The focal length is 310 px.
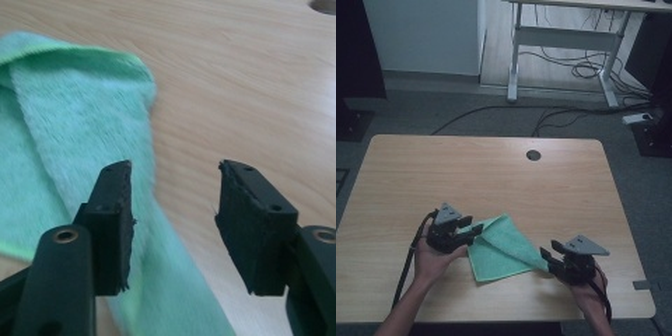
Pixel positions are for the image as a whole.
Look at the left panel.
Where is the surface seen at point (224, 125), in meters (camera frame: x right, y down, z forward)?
(0.042, -0.032, 0.230)

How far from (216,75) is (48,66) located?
0.14 metres

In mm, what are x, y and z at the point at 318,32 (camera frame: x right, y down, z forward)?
(156, -140, 323)

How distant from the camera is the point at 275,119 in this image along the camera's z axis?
0.771ft

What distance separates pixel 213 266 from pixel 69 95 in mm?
150

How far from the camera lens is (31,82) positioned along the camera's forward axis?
0.21 m

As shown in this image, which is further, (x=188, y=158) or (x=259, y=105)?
(x=259, y=105)

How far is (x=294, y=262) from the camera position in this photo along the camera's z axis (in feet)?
0.23

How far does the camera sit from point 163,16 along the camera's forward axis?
13.85 inches

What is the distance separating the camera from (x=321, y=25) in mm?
334

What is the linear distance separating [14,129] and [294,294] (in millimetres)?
210

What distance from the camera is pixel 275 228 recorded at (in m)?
0.07

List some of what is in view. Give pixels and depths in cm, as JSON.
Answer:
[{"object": "cloth", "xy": [44, 133], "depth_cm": 19.6}]

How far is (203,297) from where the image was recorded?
13.1 cm

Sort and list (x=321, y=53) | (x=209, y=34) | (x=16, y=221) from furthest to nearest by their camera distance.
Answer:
(x=209, y=34), (x=321, y=53), (x=16, y=221)

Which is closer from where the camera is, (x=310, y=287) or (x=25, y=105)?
(x=310, y=287)

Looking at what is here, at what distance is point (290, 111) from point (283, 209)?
0.621 feet

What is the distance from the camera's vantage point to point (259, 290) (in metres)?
0.08
